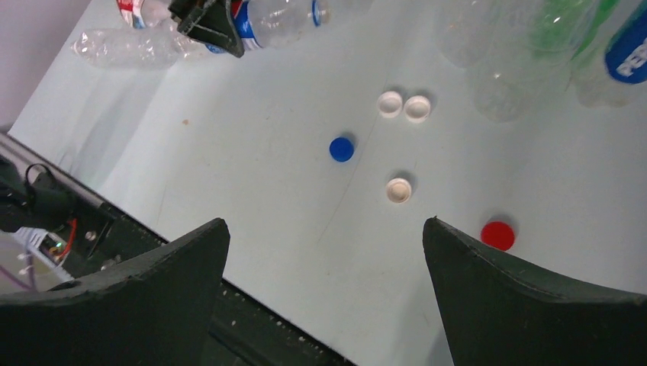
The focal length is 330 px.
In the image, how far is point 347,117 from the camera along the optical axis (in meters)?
0.433

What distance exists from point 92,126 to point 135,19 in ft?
0.650

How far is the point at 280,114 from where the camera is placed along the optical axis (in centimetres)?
46.4

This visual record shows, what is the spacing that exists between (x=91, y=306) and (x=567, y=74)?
18.27 inches

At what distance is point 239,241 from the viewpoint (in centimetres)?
43.3

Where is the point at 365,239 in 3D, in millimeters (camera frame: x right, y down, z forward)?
(46, 65, 387)

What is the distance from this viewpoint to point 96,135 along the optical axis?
0.562 m

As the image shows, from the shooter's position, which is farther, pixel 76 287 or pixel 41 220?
pixel 41 220

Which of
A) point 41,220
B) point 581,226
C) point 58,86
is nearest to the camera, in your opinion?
point 581,226

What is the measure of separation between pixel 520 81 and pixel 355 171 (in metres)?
0.219

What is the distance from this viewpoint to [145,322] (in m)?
0.082

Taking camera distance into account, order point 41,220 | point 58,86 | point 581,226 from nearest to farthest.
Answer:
point 581,226 < point 41,220 < point 58,86

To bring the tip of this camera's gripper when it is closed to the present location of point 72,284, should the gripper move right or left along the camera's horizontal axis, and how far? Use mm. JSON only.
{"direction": "left", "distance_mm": 60}

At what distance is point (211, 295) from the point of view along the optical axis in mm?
128

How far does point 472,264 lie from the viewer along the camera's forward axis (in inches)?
3.78

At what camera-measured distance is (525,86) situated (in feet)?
1.235

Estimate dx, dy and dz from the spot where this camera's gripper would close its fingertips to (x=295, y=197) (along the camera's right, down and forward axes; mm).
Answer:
(-39, 1, 276)

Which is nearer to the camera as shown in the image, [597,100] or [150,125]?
[597,100]

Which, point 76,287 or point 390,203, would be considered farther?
point 390,203

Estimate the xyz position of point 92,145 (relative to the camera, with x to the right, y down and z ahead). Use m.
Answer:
(-0.401, -0.066, 0.558)

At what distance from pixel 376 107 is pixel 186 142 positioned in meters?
0.291

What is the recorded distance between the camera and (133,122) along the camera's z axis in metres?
0.544

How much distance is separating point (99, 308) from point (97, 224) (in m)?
0.532

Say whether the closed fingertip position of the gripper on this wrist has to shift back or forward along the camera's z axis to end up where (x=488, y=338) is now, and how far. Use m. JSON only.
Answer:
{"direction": "back", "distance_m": 0.063}

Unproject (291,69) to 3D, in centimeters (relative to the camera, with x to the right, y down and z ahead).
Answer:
(-5.1, -16.6, 47.8)

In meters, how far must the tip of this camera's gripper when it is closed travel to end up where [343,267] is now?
0.251

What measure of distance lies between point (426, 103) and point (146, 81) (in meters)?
0.466
